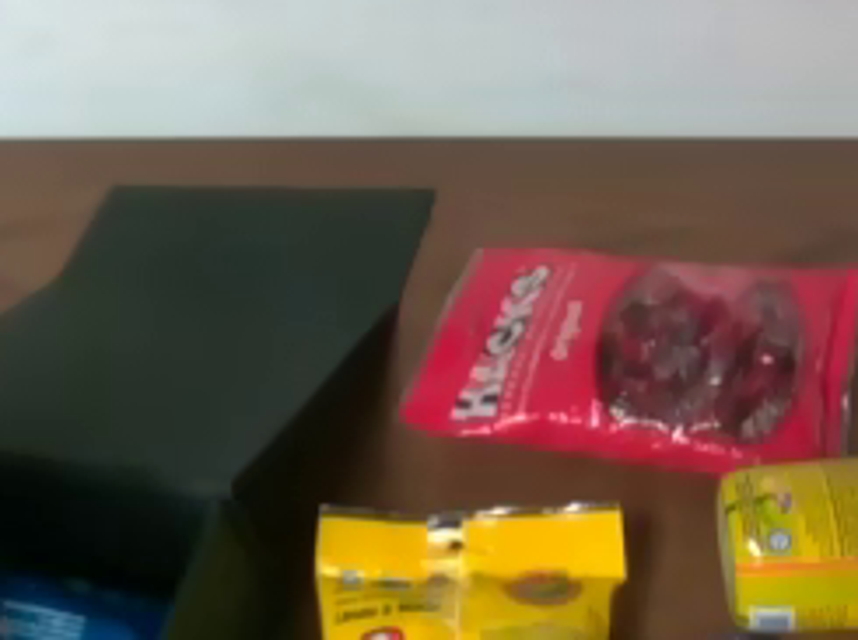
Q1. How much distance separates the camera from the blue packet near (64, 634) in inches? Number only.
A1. 17.2

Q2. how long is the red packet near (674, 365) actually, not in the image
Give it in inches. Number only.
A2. 6.4

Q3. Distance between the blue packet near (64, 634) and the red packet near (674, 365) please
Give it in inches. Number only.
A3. 10.2

